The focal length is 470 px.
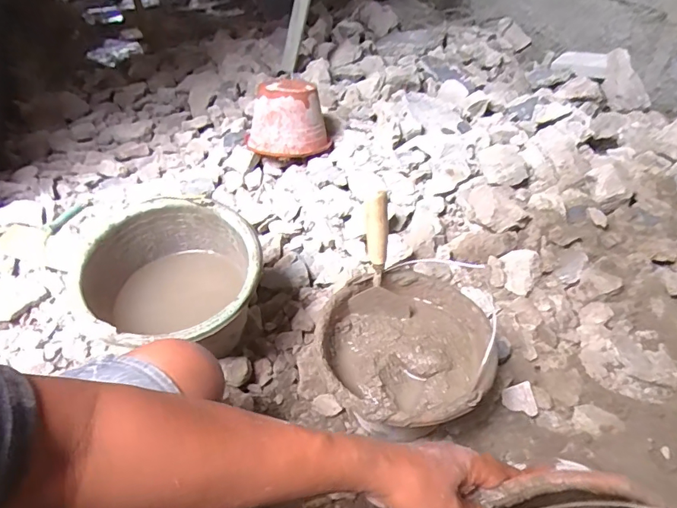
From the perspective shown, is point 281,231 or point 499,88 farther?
point 499,88

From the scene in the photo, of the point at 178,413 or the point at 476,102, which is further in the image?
the point at 476,102

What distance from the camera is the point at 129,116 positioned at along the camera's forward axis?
5.843ft

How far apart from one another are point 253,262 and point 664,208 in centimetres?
109.1

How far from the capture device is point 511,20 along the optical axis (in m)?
2.288

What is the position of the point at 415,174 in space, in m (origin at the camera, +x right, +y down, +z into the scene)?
(0.208, -0.216, 1.267)

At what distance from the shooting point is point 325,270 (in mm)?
980

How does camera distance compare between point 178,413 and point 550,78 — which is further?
point 550,78

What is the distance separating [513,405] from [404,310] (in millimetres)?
230

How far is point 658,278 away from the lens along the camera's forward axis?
98.9 cm

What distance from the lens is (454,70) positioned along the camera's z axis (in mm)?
2035

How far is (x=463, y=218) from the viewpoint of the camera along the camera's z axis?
1.187 m

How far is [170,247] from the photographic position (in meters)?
0.860

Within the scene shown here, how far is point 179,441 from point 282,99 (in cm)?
107.9

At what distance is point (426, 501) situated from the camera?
39.1 centimetres

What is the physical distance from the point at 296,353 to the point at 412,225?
0.442 metres

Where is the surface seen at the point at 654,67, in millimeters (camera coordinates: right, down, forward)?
(1174, -694, 1757)

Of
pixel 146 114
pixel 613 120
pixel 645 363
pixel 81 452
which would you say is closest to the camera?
pixel 81 452

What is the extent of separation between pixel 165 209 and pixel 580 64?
6.049 ft

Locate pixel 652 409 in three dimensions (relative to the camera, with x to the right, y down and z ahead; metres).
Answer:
(0.483, 0.238, 0.727)

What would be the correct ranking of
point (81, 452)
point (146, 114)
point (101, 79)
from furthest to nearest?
point (101, 79) → point (146, 114) → point (81, 452)

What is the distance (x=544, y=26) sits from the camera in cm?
221.0

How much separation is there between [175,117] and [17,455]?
1.670 m
